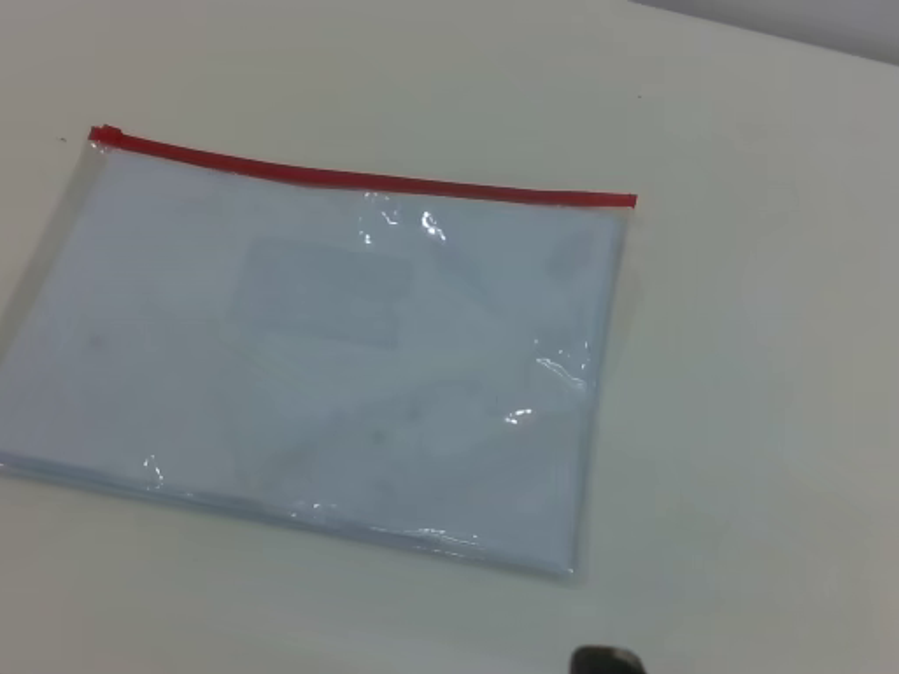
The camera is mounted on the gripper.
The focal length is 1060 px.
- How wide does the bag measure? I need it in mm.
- 315 mm
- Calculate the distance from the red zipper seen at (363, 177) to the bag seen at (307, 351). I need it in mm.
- 128 mm
